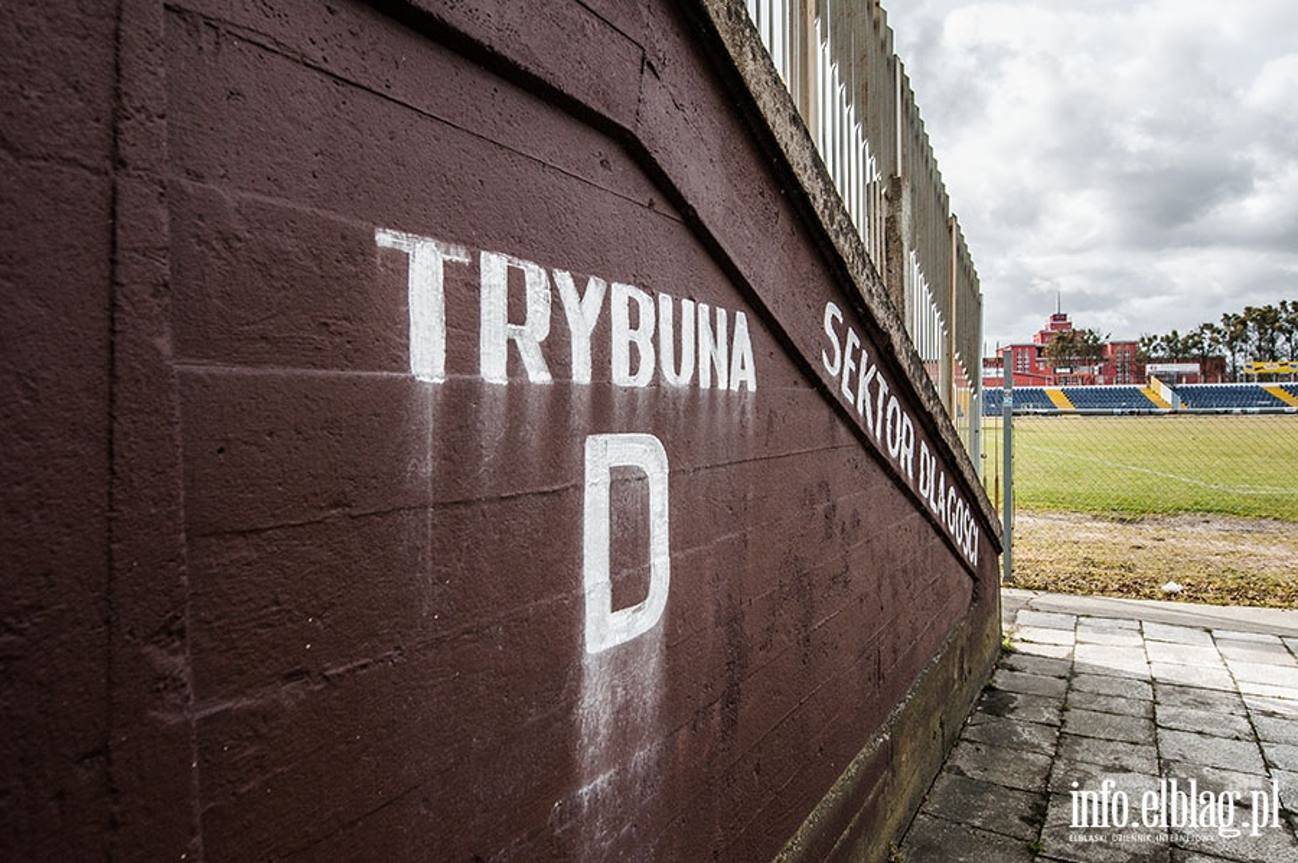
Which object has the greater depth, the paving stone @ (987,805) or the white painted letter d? The paving stone.
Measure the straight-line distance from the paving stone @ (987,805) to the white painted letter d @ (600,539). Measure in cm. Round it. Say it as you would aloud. Two hundred sixty-six centimetres.
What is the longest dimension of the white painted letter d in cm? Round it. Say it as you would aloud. Fifty-five centimetres.
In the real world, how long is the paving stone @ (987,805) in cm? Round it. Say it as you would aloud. Fifty-one centimetres.
